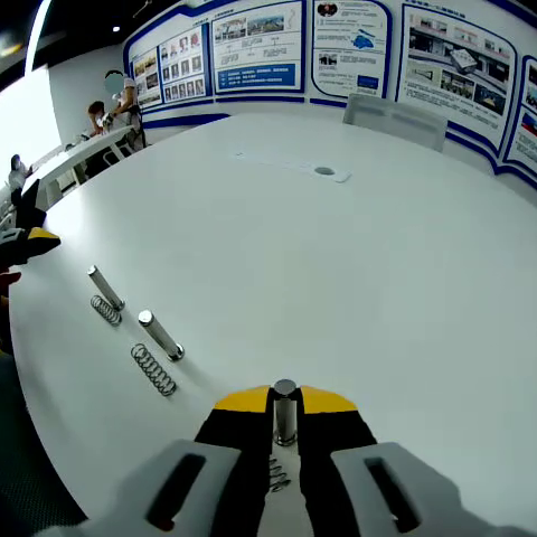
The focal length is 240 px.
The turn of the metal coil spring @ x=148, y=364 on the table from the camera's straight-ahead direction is 48 degrees.
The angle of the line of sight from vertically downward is 44 degrees.
